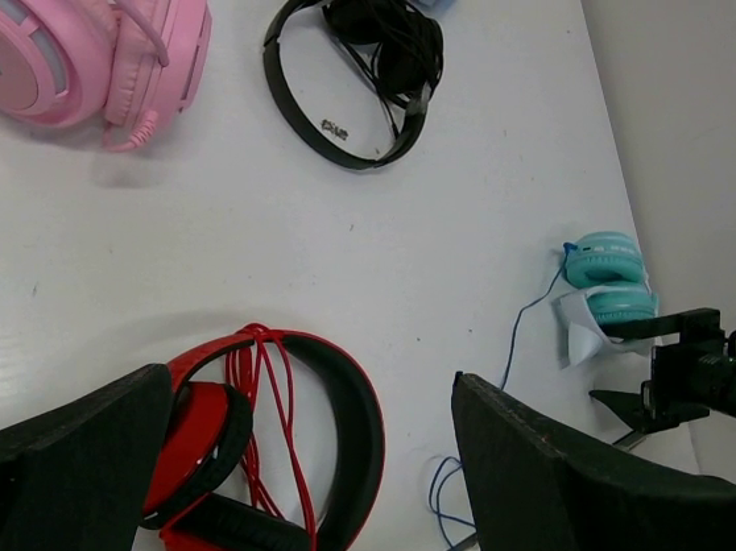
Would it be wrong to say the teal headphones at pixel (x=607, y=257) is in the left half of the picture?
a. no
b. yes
b
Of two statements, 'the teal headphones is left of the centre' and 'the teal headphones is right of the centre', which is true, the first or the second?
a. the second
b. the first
a
